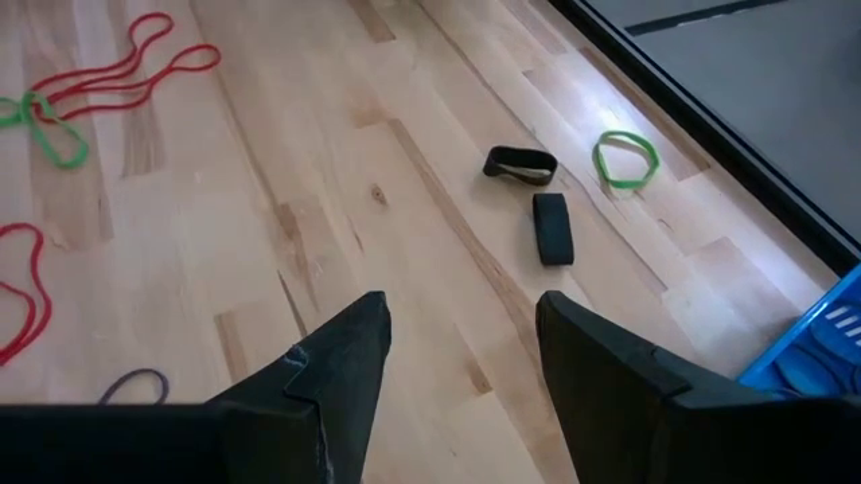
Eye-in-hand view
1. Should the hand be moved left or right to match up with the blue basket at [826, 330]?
right
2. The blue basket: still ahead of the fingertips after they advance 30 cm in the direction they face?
no
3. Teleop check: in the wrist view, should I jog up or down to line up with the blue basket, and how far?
10.1 cm down
